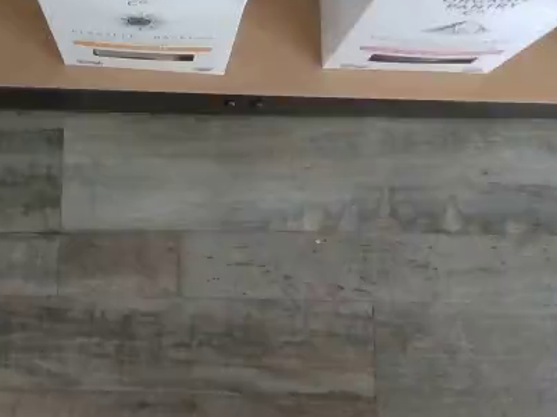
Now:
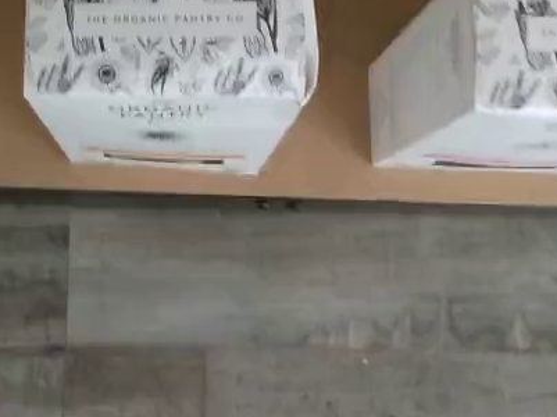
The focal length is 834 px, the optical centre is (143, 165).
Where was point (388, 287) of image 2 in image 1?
[338, 179]
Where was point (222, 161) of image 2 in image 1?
[193, 57]
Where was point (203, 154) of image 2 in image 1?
[176, 47]
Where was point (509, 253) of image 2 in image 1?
[442, 150]
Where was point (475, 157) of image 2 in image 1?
[401, 48]
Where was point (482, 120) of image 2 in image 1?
out of view
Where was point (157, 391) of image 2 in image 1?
[139, 268]
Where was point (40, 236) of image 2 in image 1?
[38, 138]
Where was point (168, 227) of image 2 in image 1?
[149, 130]
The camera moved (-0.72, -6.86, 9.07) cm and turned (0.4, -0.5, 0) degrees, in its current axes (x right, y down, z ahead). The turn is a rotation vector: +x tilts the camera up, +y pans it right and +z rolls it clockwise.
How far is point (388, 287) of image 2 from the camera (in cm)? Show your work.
In image 1: (338, 179)
Lens distortion: small
With the camera's turn undone = (338, 179) rotated by (-0.4, 0.5, 0) degrees = (346, 185)
Disparity in y = 185 - 287 = -102 px
Pixels from centre = 185 - 165 = 20 px
Depth = (focal length × move down - pixels from centre × move ahead) / disparity = (834 × (-6.86) - 20 × 9.07) / (-102) = (-5721.24 - 181.4) / (-102) = -5902.64 / (-102) = 57.9 cm
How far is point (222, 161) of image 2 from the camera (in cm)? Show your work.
In image 1: (193, 57)
Lens distortion: small
With the camera's turn undone = (193, 57) rotated by (-0.4, 0.5, 0) degrees = (200, 63)
Disparity in y = 63 - 161 = -98 px
Pixels from centre = 63 - 165 = -102 px
Depth = (focal length × move down - pixels from centre × move ahead) / disparity = (834 × (-6.86) - (-102) × 9.07) / (-98) = (-5721.24 - (-925.14)) / (-98) = -4796.1 / (-98) = 48.9 cm
